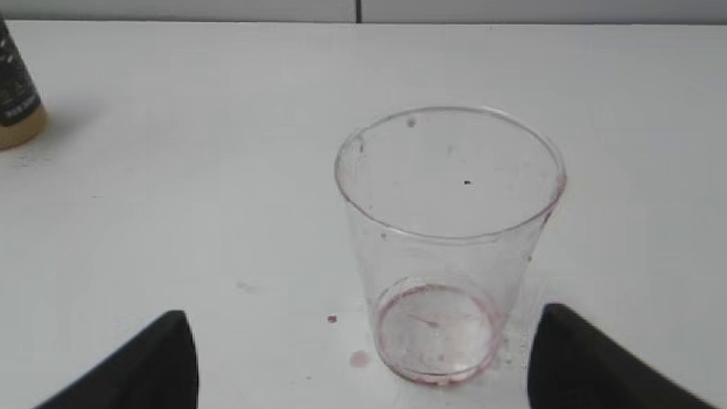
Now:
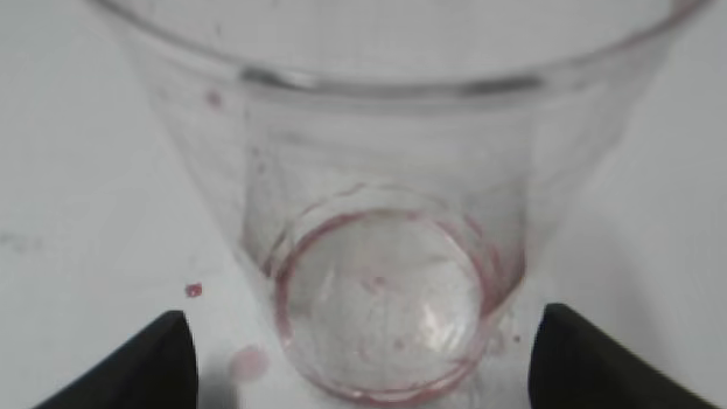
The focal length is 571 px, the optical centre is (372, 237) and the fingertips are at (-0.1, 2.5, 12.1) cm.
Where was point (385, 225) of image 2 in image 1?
[437, 293]
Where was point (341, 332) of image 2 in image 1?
[410, 347]
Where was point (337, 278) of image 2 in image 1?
[410, 318]
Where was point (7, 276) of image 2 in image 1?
[242, 304]
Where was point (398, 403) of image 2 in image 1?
[438, 385]
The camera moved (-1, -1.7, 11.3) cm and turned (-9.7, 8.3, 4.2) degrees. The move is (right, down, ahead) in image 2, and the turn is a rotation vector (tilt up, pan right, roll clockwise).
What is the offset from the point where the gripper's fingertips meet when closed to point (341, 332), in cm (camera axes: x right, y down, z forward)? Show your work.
Same point in image 1: (410, 347)
Lens distortion: small
With the camera's turn undone = (410, 347) rotated by (9.7, -8.3, -4.2) degrees = (331, 249)
Parallax in y = 249 - 332 = -83 px
Pixels from centre = 249 - 237 = 12 px
Depth = (focal length * move down - pixels from centre * move ahead) / parallax = (571 * (-1.7) - 12 * 11.3) / (-83) = (-970.7 - 135.6) / (-83) = -1106.3 / (-83) = 13.3 cm
Right of the camera = (x - centre x) * depth / focal length = (341 - 372) * 13.3 / 571 = -0.7 cm
Down from the camera = (y - centre y) * depth / focal length = (332 - 237) * 13.3 / 571 = 2.2 cm
From the fingertips = (right, down, depth) - fingertips = (-0.7, 2.2, 13.3) - (-0.1, 2.5, 12.1) = (-0.6, -0.3, 1.2) cm
Between the fingers? maybe
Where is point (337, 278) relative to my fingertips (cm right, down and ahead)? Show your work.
Same point in image 1: (410, 318)
Lens distortion: small
With the camera's turn undone = (410, 318) rotated by (9.7, -8.3, -4.2) degrees = (329, 221)
Parallax in y = 221 - 278 = -57 px
Pixels from centre = 221 - 237 = -16 px
Depth = (focal length * move down - pixels from centre * move ahead) / parallax = (571 * (-1.7) - (-16) * 11.3) / (-57) = (-970.7 - (-180.8)) / (-57) = -789.9 / (-57) = 13.9 cm
Right of the camera = (x - centre x) * depth / focal length = (337 - 372) * 13.9 / 571 = -0.9 cm
Down from the camera = (y - centre y) * depth / focal length = (278 - 237) * 13.9 / 571 = 1.0 cm
From the fingertips = (right, down, depth) - fingertips = (-0.9, 1.0, 13.9) - (-0.1, 2.5, 12.1) = (-0.8, -1.5, 1.8) cm
Between the fingers? no
